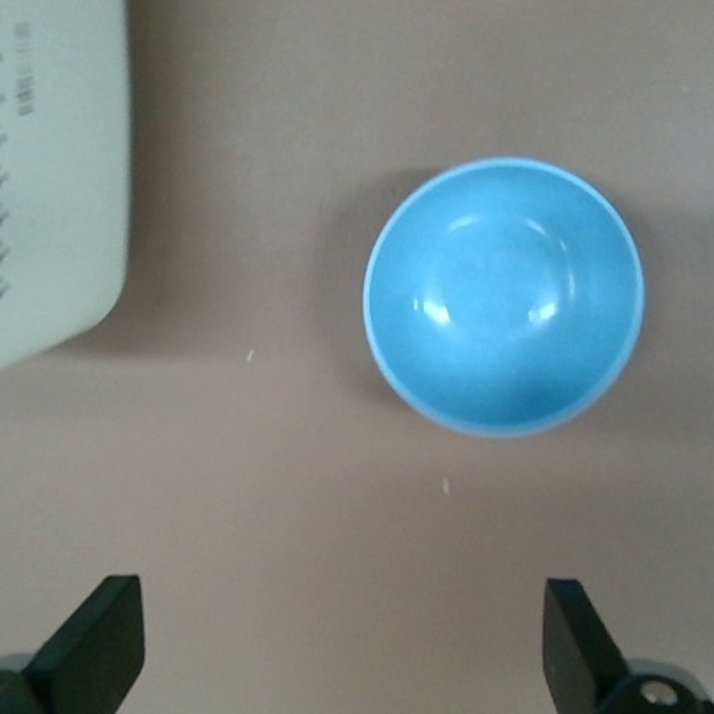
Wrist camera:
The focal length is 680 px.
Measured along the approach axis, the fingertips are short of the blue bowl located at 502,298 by 0.210 meters.
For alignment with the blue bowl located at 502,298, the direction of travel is right.
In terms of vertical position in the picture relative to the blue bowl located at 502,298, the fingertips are further down.
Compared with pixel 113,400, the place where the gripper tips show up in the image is lower.
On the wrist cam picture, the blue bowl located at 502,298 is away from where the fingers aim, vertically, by 0.078 meters up.
